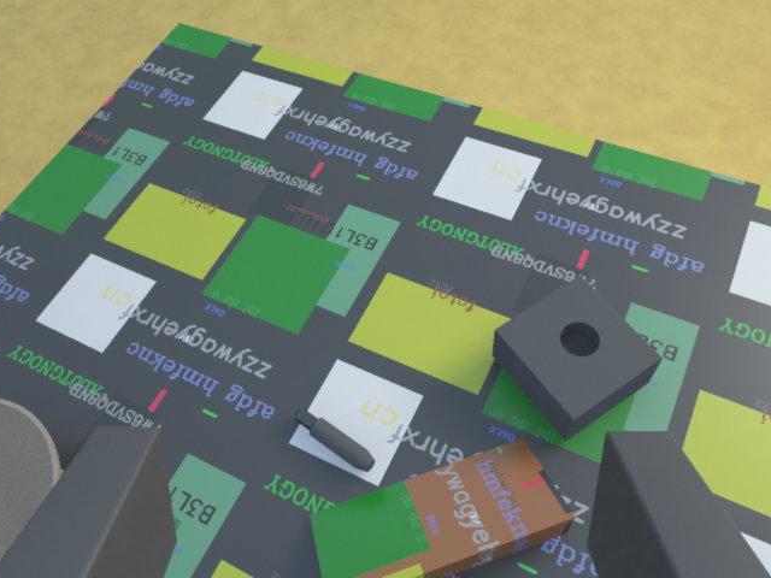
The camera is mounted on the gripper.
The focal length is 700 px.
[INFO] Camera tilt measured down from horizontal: 58 degrees
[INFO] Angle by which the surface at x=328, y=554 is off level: 31 degrees
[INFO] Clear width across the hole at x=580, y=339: 0.8 in
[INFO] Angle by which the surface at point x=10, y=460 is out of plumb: 54 degrees
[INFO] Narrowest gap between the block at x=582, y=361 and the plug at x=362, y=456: 3.7 in
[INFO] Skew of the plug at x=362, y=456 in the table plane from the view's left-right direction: 37 degrees
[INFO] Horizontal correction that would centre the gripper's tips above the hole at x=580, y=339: 6.9 in
